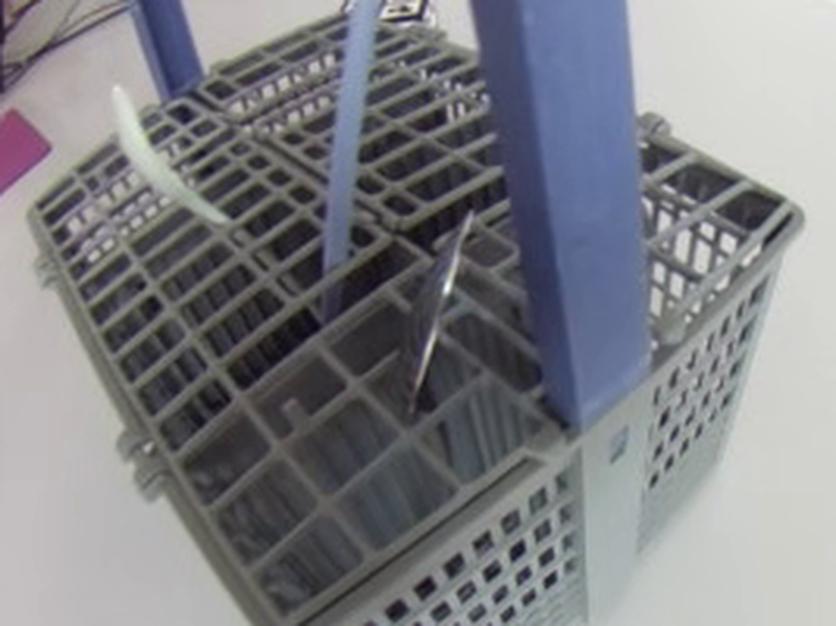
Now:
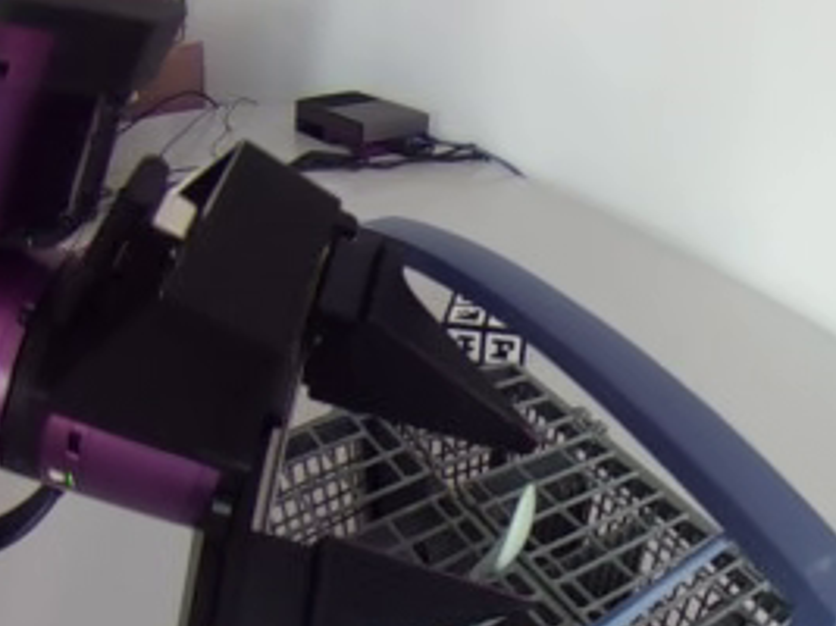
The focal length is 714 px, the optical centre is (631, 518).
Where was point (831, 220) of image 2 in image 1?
out of view
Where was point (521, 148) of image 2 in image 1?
out of view
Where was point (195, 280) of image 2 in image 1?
moved
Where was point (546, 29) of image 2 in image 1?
out of view
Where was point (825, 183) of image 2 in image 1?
out of view
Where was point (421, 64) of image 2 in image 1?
out of view
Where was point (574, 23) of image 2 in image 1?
out of view
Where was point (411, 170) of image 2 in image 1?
out of view
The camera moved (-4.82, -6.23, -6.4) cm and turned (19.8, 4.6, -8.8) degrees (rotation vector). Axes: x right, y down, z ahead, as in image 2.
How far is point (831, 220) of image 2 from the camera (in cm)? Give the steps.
Same point in image 1: out of view, so can't triangulate
Depth ≈ 65.1 cm
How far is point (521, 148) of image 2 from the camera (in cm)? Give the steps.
Same point in image 1: out of view, so can't triangulate
Depth ≈ 88.4 cm
